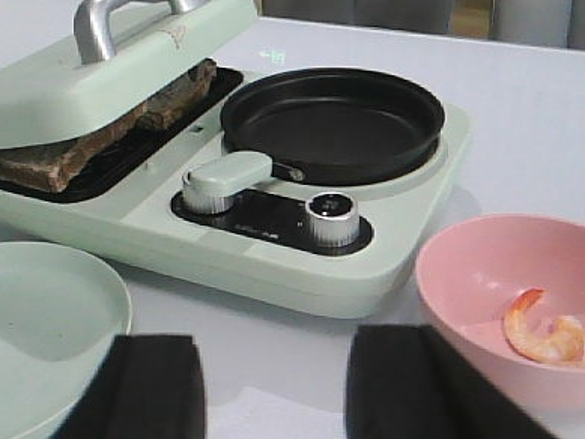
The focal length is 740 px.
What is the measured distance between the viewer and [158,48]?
1.613ft

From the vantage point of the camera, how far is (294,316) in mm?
473

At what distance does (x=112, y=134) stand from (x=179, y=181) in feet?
0.224

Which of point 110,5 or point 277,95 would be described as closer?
point 110,5

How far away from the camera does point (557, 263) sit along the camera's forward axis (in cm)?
46.1

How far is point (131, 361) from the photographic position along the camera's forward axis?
0.101 m

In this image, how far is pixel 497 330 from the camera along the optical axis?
1.485ft

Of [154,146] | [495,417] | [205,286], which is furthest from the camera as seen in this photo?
[154,146]

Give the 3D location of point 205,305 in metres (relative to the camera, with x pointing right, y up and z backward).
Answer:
(-0.057, -0.056, -0.483)

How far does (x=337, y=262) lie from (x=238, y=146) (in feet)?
0.445

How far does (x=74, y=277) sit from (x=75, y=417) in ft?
1.377

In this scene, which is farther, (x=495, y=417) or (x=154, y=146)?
(x=154, y=146)

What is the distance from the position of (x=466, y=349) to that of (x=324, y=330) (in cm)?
11.3

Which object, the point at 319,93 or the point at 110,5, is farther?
the point at 319,93

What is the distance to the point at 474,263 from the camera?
461 millimetres

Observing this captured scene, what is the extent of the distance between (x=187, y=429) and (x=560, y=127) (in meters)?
0.667

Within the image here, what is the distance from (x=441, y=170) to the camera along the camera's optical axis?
0.508 meters

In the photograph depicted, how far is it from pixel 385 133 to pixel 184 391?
48.3 centimetres

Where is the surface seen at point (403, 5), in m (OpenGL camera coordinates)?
(0.264, 0.508, -1.751)

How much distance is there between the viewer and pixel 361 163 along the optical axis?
0.483 m

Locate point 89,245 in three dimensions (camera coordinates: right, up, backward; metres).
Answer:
(-0.134, -0.017, -0.484)

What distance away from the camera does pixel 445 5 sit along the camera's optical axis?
1.669 m

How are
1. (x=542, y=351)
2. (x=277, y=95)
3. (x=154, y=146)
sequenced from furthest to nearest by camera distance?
(x=277, y=95) → (x=154, y=146) → (x=542, y=351)
